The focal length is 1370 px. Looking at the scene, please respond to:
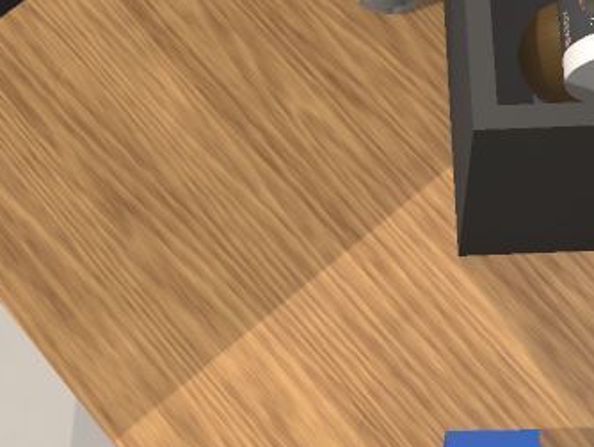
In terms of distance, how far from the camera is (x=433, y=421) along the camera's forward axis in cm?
88.8

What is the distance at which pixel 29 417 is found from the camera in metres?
1.880

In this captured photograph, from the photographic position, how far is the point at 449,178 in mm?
942

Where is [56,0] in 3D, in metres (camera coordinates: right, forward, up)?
(-0.175, 1.010, 0.162)

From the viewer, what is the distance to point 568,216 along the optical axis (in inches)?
33.44

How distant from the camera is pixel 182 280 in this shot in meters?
0.933

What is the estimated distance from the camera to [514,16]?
38.41 inches

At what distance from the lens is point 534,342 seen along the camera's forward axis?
900mm

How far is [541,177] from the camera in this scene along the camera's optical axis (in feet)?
2.571

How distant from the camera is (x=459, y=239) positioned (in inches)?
35.23
